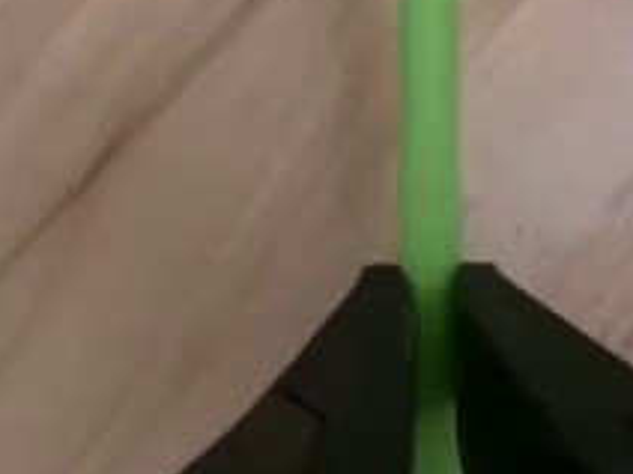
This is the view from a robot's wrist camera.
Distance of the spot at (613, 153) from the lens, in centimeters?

11.1 centimetres.

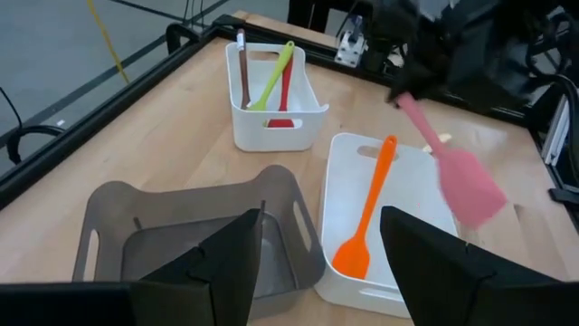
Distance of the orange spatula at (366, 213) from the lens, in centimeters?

34.4 centimetres.

